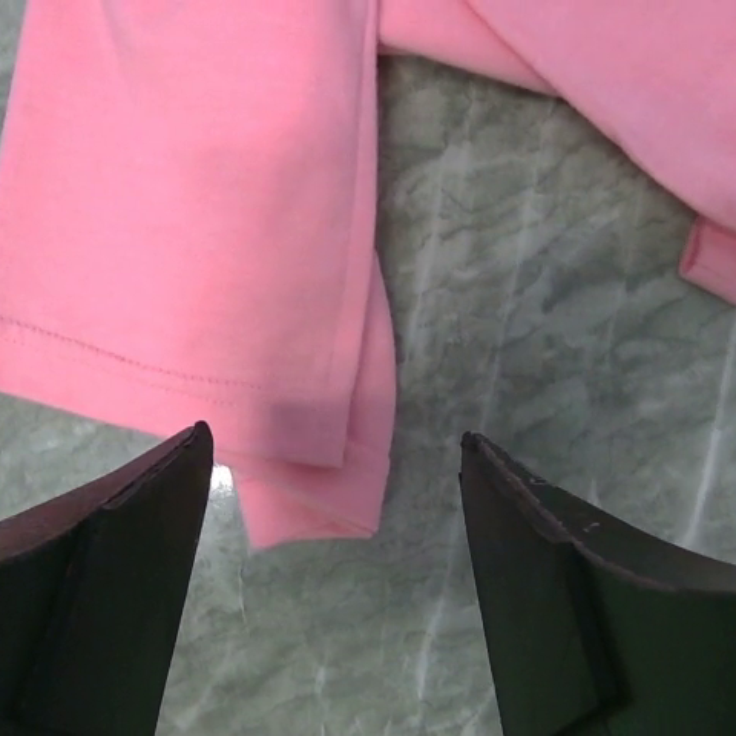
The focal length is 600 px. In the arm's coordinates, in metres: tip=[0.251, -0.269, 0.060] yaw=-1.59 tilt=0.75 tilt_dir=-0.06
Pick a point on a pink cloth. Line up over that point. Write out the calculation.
Pink cloth: pixel (174, 272)
Where the gripper would land: (335, 420)
Offset right in the image ≈ -0.046 m
Offset up in the image ≈ 0.043 m
Image right, in the arm's axes = (cos(yaw), sin(yaw)) = (cos(-1.59), sin(-1.59)) = (-0.019, -1.000)
Image up, in the arm's axes = (-sin(yaw), cos(yaw)) = (1.000, -0.019)
Move = offset right * image right + offset up * image up = -0.046 * (-0.019, -1.000) + 0.043 * (1.000, -0.019) = (0.044, 0.045) m
Goal = tip + move = (0.251, -0.269) + (0.044, 0.045) = (0.295, -0.224) m
Length of the move = sqrt(0.044^2 + 0.045^2) = 0.063 m
Already lined up (within 0.02 m)? 0.063 >= 0.02, so no
